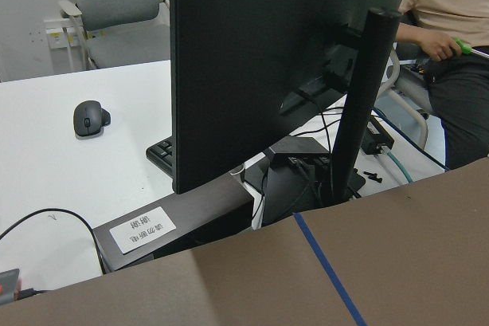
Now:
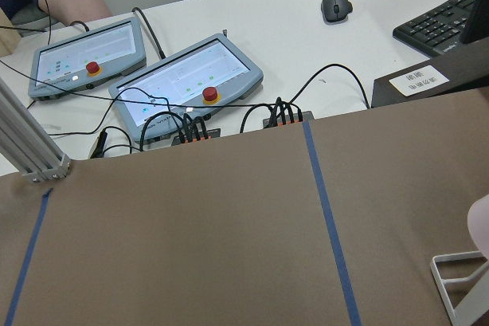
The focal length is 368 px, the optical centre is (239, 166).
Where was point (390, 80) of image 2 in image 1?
[111, 230]
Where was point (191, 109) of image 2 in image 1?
out of view
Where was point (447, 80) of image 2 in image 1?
[173, 227]
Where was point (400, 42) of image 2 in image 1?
[152, 164]
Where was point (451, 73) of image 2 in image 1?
[180, 218]
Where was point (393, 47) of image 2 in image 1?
[144, 170]
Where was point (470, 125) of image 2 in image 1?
[172, 307]
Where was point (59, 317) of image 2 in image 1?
out of view
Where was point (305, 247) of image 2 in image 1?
out of view
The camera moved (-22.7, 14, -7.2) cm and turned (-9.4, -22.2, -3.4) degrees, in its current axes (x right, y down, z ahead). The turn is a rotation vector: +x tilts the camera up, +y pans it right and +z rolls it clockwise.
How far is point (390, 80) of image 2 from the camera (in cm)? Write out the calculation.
Match in image 1: (111, 230)
Lens distortion: small
Corrected for the turn = (111, 230) rotated by (9.4, 22.2, 3.4) degrees = (258, 163)
Shift in x = 258 − 390 = -132 px
Pixels from centre = 258 − 239 = 19 px
Depth = (focal length × move right − pixels from centre × move ahead) / shift = (368 × (-22.7) − 19 × (-7.2)) / (-132) = (-8353.6 − (-136.8)) / (-132) = -8216.8 / (-132) = 62.2 cm
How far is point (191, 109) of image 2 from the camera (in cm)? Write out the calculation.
Match in image 1: out of view, so can't triangulate
Estimated depth ≈ 72.0 cm
